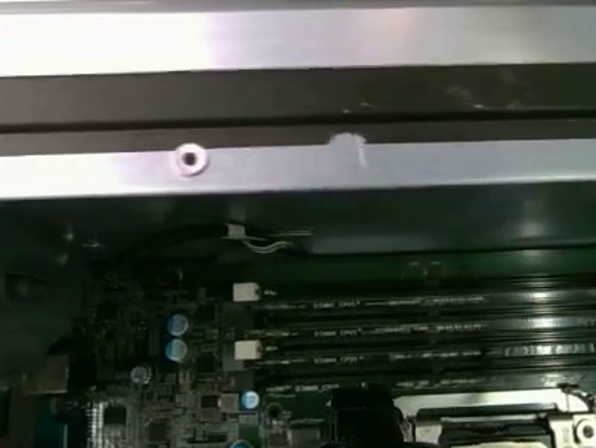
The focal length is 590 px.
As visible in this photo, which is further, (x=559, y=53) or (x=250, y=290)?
(x=559, y=53)

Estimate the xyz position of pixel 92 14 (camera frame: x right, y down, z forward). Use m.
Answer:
(-0.098, -0.100, 0.277)

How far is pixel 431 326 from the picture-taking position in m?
0.23

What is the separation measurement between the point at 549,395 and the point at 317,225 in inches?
4.43

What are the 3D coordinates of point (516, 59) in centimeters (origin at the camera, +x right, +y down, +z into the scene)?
(10.4, -7.8, 26.9)

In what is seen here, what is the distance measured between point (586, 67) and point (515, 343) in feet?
0.52

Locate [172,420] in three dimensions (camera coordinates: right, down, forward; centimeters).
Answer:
(-4.6, 7.2, 22.3)

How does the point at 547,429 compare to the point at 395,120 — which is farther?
the point at 547,429

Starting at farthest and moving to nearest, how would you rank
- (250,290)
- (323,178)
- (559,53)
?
(559,53) → (250,290) → (323,178)

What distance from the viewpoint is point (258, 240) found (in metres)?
0.20

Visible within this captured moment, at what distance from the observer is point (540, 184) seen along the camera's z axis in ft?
0.28

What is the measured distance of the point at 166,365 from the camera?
227 mm

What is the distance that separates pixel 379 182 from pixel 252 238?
121mm

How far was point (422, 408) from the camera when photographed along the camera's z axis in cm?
22.0

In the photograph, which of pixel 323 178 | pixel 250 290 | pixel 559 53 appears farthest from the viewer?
pixel 559 53

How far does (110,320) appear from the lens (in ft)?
0.76

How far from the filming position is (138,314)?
0.23m

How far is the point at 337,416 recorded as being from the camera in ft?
0.44

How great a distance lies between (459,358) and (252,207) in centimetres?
11.1

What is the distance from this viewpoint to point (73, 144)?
0.09m

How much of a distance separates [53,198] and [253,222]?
10.1 cm

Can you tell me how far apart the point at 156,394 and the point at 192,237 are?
0.250 ft

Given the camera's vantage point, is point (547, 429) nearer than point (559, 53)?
Yes
